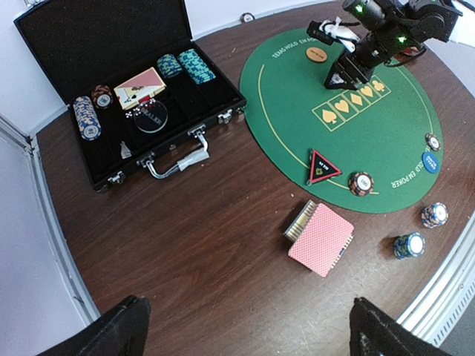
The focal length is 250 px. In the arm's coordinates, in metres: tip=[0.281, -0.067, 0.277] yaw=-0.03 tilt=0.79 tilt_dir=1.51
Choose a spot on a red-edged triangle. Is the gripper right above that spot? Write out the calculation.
Red-edged triangle: at (323, 170)
Where the gripper would land: (241, 286)
Gap right in the image ≈ 0.135 m
Gap up in the image ≈ 0.182 m
Image right, in the arm's axes = (cos(yaw), sin(yaw)) = (cos(-0.03), sin(-0.03)) = (1.000, -0.030)
Image up, in the arm's axes = (-sin(yaw), cos(yaw)) = (0.030, 1.000)
Move = gap right × image right + gap up × image up = 0.135 × (1.000, -0.030) + 0.182 × (0.030, 1.000) = (0.140, 0.178) m
Target = tip + move = (0.281, -0.067) + (0.140, 0.178) = (0.421, 0.111) m
Distance to move = √(0.140² + 0.178²) = 0.226 m
Lined up (within 0.02 m)? 0.226 ≥ 0.02, so no
